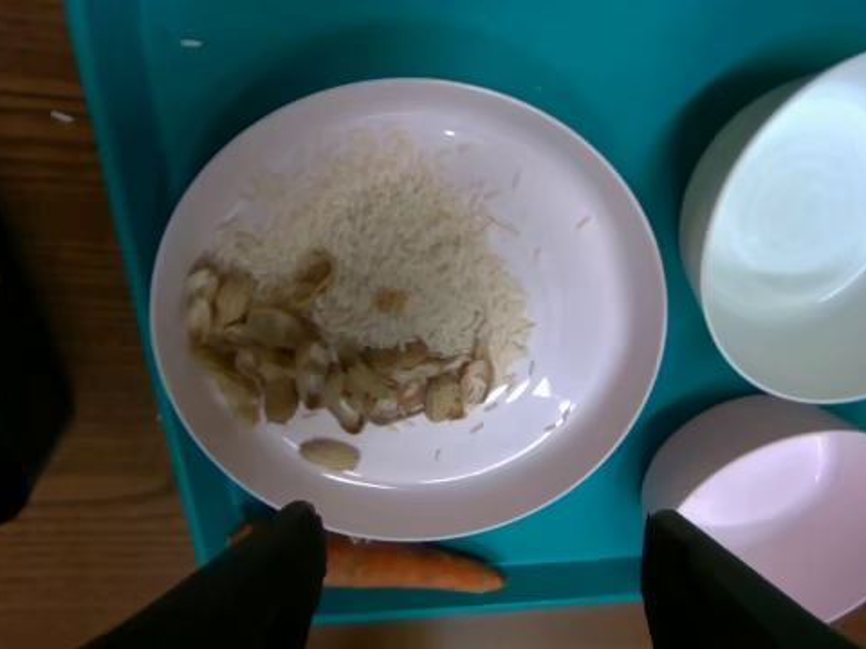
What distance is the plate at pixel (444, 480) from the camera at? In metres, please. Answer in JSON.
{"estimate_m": 0.264}
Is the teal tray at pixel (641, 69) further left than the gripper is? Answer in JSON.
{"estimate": false}
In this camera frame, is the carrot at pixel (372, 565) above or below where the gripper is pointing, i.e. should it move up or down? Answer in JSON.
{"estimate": "down"}
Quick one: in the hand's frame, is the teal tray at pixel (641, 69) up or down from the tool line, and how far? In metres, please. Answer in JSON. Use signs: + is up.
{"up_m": 0.063}
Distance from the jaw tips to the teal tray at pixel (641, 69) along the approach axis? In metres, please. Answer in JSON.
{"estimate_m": 0.151}
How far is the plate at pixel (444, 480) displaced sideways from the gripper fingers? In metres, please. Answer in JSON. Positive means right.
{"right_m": -0.018}
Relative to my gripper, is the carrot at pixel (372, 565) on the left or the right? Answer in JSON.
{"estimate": "left"}
